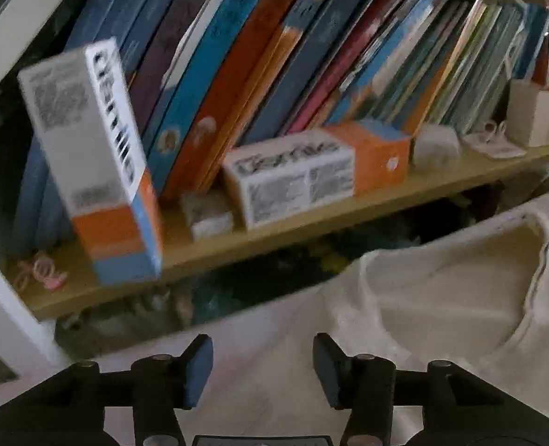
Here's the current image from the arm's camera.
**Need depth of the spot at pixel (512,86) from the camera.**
About 32.5 centimeters

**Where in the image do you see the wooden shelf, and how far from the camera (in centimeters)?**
(310,225), 24.5 centimeters

